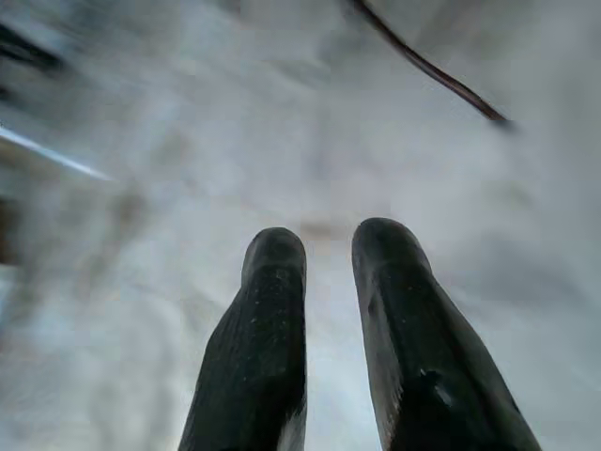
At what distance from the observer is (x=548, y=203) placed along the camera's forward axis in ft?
2.474

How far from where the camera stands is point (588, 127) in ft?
2.487

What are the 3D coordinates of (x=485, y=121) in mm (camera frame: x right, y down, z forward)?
(409, -229, 854)

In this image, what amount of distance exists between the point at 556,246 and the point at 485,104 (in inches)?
13.75

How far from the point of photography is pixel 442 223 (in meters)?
0.832

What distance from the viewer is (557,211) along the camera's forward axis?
74.6 cm

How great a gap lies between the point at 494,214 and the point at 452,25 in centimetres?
55.7

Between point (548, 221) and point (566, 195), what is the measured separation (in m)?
0.061

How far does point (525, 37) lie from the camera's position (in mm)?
872

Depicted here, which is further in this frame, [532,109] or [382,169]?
[382,169]

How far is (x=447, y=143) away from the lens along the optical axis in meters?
0.887

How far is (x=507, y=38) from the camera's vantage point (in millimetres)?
895

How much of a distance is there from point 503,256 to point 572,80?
0.399 metres

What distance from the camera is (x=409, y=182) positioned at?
90.7 centimetres

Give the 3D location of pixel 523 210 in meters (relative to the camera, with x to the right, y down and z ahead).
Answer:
(0.446, -0.025, 0.768)

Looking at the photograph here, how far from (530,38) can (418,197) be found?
1.452ft

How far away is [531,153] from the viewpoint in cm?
78.9

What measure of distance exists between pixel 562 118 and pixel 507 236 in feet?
0.889

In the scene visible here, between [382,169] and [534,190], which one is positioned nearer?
[534,190]

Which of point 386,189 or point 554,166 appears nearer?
point 554,166

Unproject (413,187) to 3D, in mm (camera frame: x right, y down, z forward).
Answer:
(260, -85, 898)
